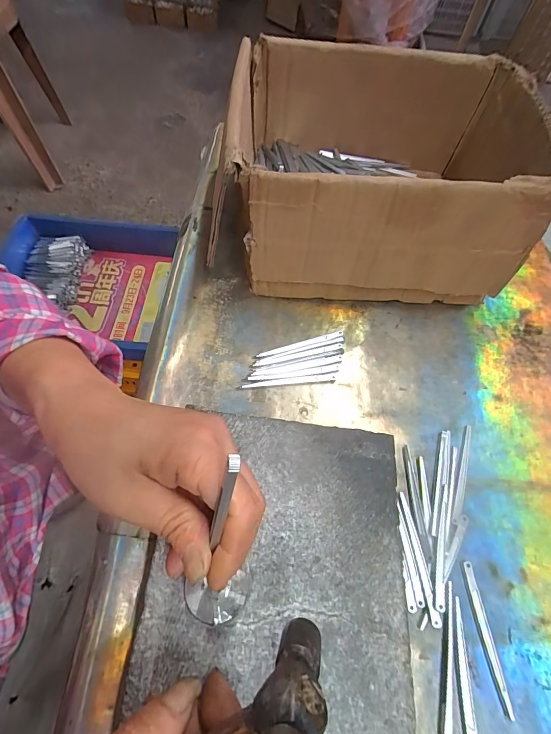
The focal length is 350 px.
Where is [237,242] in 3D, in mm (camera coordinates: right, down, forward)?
(-44, -145, 414)

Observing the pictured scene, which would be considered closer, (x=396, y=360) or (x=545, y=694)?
(x=545, y=694)

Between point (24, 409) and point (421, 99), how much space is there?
19.64 inches

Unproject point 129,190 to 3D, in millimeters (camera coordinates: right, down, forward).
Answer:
(-487, -591, 1183)

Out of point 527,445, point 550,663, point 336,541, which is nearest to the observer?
point 336,541

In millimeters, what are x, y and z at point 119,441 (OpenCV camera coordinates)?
(-74, 35, 167)

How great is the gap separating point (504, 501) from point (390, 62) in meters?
0.427

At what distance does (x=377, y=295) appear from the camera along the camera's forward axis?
37.2cm

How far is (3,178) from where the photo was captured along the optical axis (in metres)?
1.180

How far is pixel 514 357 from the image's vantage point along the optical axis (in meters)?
0.365

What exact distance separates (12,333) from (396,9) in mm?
2206

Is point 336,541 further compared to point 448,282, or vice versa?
point 448,282

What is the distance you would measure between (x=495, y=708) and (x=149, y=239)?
78.9 cm

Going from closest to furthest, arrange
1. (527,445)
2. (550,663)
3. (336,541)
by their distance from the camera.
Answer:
1. (336,541)
2. (550,663)
3. (527,445)

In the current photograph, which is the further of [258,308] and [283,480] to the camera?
[258,308]

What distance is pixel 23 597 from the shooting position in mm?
287

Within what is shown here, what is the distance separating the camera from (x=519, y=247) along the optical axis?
30.7 centimetres

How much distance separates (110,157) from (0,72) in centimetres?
37.4

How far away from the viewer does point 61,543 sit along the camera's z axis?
0.288 m

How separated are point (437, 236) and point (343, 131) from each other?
8.82 inches

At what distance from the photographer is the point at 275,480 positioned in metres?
0.239

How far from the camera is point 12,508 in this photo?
11.43 inches

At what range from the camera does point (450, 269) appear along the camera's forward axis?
0.327 m
